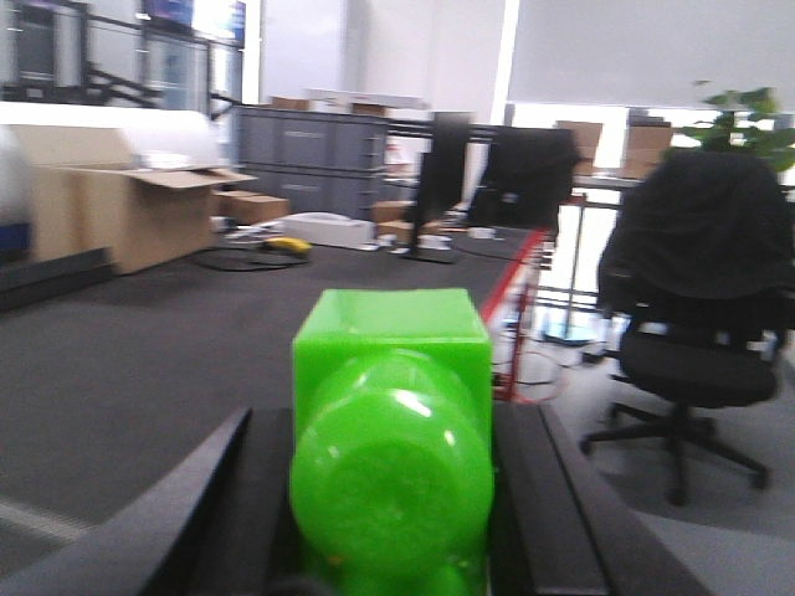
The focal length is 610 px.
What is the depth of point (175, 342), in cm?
110.8
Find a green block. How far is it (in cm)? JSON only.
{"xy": [388, 360], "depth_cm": 9.7}
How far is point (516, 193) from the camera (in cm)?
251.1
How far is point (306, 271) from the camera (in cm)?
167.4
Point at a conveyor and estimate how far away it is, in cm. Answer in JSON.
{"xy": [138, 349], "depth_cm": 106.7}
